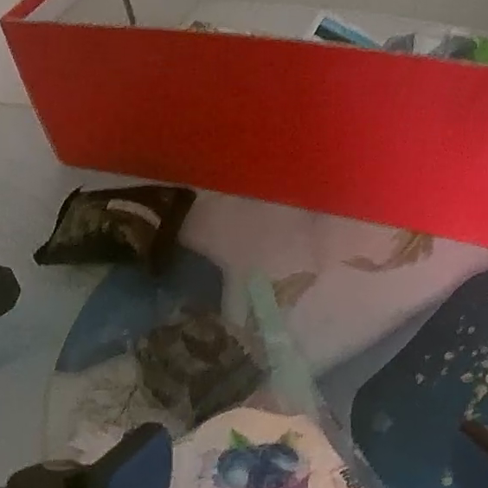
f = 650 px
**Question:** Drag the small dark packet seen at 100,227 horizontally toward the nearest side edge of the frame. Which of its sides is at the back, right or left?
**Answer:** Right

**Question:** If both sat the same distance from one lamp, which of the small dark packet seen at 100,227 or the red box seen at 427,144 would cast the larger shadow?
**Answer:** The red box

